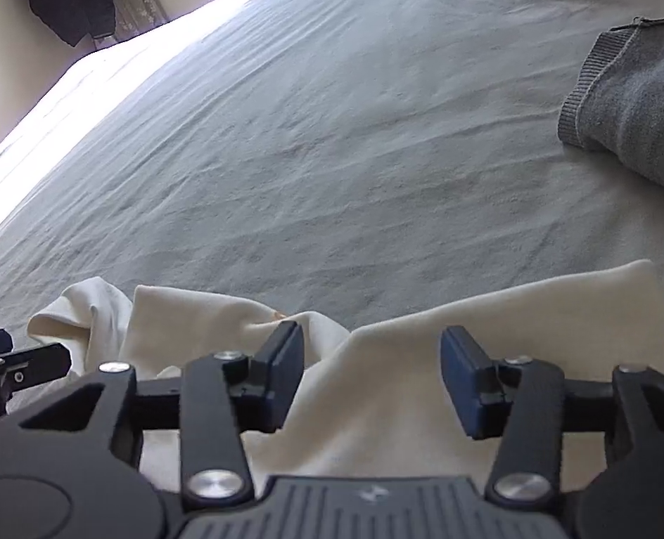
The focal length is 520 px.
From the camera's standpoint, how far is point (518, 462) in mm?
63

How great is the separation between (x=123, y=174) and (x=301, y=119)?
0.935ft

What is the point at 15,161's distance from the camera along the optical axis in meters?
1.153

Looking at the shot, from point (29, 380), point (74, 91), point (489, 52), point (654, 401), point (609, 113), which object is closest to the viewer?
point (654, 401)

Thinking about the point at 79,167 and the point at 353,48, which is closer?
the point at 353,48

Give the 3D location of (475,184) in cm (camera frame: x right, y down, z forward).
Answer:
(9.9, -5.8, 34.9)

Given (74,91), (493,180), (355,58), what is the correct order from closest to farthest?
(493,180) < (355,58) < (74,91)

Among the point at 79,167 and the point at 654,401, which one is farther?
the point at 79,167

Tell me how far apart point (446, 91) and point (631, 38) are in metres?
0.189

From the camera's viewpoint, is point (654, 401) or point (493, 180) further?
point (493, 180)

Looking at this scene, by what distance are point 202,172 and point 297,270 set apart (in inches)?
9.35

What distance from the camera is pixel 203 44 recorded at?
1033 millimetres

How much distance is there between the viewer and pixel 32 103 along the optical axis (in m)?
2.108

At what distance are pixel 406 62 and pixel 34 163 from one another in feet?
2.878

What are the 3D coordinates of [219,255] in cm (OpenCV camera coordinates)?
(-9.4, -1.1, 43.1)

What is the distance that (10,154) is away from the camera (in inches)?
48.28

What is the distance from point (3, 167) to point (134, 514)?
4.658 feet

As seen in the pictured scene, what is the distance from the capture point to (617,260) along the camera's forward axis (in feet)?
0.837

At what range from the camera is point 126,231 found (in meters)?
0.539

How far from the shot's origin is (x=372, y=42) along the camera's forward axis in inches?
24.34

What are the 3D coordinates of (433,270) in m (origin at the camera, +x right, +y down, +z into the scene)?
(0.062, 0.001, 0.317)

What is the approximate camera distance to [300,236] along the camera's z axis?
15.71 inches

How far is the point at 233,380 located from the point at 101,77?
60.88 inches
